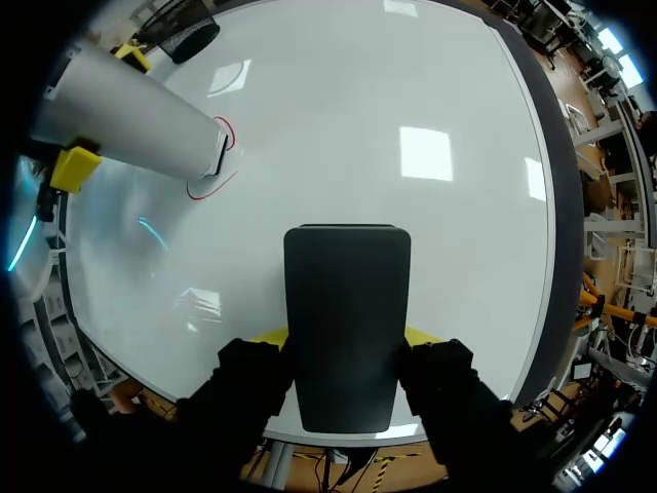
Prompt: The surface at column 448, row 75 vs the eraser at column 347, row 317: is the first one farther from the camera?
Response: yes

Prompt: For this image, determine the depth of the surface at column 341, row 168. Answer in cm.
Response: 15.1 cm

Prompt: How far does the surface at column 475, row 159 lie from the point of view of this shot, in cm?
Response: 14.7 cm

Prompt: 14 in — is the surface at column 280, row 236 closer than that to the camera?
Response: yes

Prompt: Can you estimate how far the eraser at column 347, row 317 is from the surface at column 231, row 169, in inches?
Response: 5.8 in

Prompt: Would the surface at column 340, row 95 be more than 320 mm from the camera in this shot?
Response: no

